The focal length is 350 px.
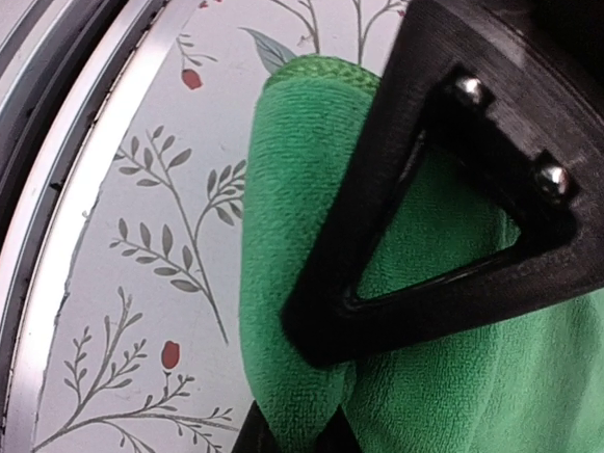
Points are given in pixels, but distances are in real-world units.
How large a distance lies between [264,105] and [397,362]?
3.00 inches

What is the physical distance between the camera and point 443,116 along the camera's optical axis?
0.066m

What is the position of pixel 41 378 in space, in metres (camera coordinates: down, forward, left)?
(0.047, 0.081, 0.080)

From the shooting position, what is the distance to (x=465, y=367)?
9.0cm

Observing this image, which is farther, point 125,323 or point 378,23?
point 378,23

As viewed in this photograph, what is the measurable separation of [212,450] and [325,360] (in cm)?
5.7

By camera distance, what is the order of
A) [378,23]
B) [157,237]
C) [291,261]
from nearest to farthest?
[291,261] < [157,237] < [378,23]

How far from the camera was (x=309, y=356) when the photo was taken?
0.242 feet

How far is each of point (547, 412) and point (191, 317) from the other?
0.506 ft

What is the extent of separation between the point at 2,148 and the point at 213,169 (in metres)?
0.080

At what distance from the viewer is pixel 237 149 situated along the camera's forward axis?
0.353 ft

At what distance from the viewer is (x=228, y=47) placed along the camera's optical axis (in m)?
0.111

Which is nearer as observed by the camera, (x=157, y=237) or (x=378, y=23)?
(x=157, y=237)

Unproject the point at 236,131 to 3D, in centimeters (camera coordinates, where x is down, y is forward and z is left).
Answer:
(-3.0, 10.8, 2.1)

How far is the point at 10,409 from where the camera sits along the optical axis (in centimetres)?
7.6

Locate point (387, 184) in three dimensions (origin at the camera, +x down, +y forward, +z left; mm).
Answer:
(-8, 64, -16)

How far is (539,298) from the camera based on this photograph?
52 millimetres

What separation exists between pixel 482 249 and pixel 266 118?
0.234ft

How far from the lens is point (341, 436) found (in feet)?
0.229

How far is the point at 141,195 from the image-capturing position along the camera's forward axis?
98 mm

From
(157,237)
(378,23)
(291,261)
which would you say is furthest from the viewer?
(378,23)

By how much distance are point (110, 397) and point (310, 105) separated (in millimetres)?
99

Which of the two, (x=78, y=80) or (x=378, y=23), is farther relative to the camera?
(x=378, y=23)
